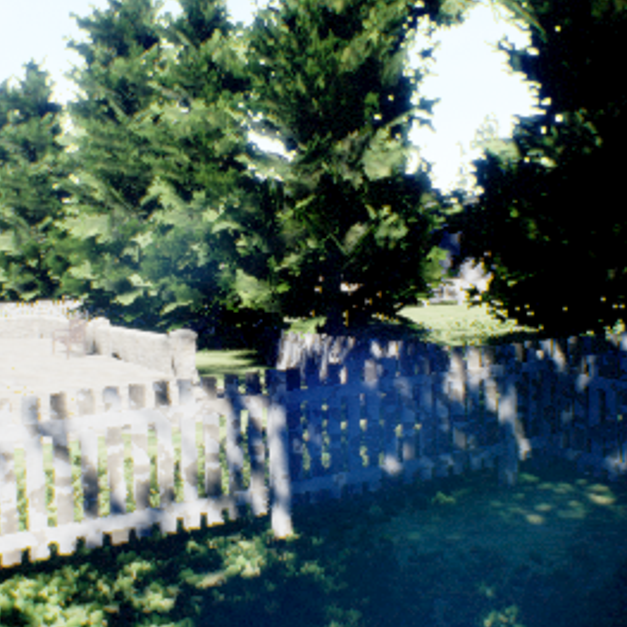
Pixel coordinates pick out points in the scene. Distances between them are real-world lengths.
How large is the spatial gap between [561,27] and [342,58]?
523 centimetres

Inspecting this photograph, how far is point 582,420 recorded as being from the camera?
8125 millimetres

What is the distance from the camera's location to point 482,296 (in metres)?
11.7

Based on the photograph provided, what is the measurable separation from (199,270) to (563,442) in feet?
51.0

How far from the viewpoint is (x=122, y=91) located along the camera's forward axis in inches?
983

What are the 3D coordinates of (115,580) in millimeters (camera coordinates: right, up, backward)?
(-1525, -2039, -5669)

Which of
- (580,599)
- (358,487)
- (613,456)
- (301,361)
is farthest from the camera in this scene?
(301,361)

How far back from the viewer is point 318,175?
17.1m

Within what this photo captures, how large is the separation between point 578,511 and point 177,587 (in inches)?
149

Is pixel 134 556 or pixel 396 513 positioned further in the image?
pixel 396 513

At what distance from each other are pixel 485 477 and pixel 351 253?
8224 mm

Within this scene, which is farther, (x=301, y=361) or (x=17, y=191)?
(x=17, y=191)

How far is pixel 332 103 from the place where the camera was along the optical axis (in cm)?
1628

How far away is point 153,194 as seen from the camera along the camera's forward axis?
24.9 m

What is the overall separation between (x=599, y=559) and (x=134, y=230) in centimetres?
2079

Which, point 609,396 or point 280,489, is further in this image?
point 609,396

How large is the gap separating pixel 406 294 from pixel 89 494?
11.1 meters

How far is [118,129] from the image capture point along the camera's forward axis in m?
23.8

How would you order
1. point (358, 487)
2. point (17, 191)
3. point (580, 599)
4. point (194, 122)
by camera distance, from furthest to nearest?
point (17, 191), point (194, 122), point (358, 487), point (580, 599)

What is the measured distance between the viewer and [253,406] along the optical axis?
6.41m

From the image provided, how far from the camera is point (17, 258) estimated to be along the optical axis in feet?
113

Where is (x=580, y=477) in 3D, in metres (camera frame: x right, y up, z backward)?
(2.77, -1.74, -8.26)

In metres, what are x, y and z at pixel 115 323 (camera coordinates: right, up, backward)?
(-8.20, -0.40, -30.67)
